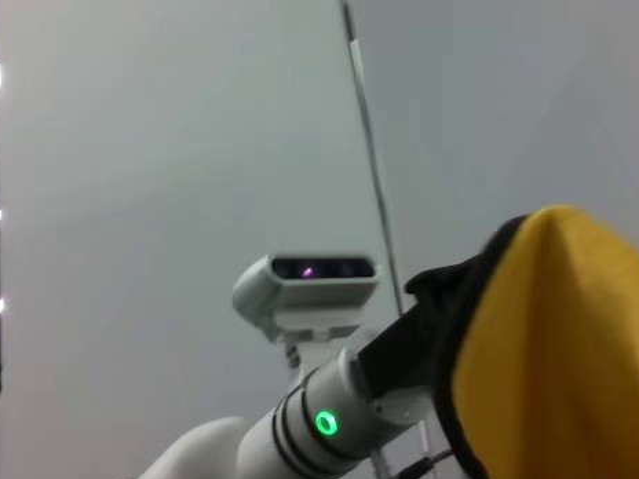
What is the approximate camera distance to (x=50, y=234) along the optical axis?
85.8cm

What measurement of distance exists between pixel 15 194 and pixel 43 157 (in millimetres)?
48

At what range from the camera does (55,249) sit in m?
0.851

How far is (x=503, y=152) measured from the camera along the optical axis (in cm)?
82.3

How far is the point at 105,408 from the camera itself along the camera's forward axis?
0.790 m

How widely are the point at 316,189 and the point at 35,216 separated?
29.3 centimetres

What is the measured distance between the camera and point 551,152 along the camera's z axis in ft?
2.687

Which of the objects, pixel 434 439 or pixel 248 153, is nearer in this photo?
pixel 434 439

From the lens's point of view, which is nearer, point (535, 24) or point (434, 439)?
point (434, 439)

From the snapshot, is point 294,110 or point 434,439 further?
point 294,110

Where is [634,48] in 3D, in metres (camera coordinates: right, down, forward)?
(0.322, -0.195, 0.849)

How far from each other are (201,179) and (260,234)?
0.089 metres

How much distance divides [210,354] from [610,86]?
0.478m

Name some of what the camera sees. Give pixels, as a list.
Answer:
- towel (596, 390)

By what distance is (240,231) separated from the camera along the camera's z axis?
2.720ft

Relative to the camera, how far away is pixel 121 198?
85.8 cm

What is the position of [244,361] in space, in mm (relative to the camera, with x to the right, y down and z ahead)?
(-70, 114, 786)

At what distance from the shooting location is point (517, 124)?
2.726ft
